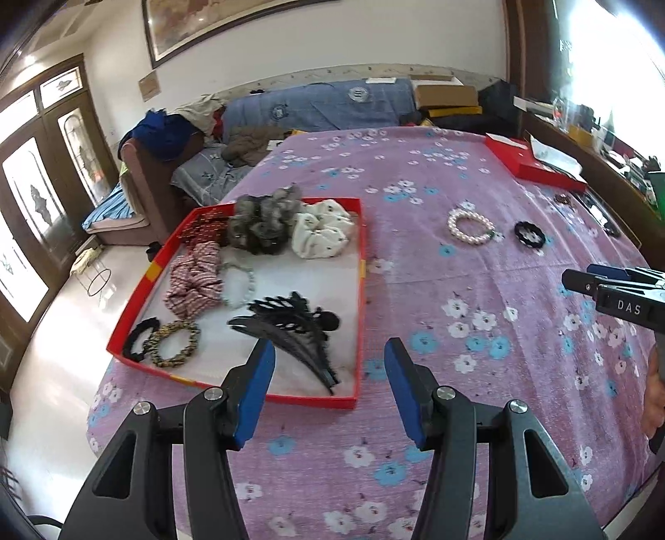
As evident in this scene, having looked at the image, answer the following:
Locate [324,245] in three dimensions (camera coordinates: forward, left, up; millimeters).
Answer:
(281, 7, 35)

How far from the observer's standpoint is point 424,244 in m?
0.297

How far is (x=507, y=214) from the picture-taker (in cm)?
32.7

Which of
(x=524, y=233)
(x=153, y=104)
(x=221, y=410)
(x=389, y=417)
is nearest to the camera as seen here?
(x=221, y=410)

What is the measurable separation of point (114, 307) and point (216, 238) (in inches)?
73.41

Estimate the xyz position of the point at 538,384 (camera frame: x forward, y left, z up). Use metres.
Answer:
(0.156, -0.185, -0.095)

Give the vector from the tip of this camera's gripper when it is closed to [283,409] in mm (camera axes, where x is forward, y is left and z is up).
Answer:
(50, 37, -70)

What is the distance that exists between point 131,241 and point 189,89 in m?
1.516

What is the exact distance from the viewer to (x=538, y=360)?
17.2 cm

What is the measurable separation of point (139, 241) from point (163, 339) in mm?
2183

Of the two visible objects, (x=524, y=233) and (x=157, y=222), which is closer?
(x=524, y=233)

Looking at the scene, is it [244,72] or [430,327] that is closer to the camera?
[430,327]

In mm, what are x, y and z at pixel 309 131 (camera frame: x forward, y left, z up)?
(1503, 145, 975)

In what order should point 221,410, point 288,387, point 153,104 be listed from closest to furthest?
point 221,410 < point 288,387 < point 153,104

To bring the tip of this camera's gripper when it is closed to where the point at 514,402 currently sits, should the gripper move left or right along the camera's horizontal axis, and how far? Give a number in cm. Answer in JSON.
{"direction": "right", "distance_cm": 6.2}

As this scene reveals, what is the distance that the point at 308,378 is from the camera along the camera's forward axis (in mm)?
195

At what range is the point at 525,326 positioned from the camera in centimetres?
19.9

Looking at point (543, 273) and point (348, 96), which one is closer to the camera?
point (543, 273)

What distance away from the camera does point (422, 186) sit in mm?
399

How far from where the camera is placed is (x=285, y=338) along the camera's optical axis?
192mm

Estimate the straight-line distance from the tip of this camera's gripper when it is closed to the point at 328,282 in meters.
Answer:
0.137

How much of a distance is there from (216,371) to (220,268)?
0.127 m

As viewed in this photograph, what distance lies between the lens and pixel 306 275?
27.2 cm

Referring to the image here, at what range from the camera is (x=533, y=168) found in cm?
38.5

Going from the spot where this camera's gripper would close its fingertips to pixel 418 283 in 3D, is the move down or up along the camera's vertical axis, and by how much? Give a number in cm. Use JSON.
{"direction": "up", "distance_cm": 2.9}

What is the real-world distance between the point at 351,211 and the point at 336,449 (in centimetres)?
28.7

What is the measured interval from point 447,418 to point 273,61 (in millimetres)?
2233
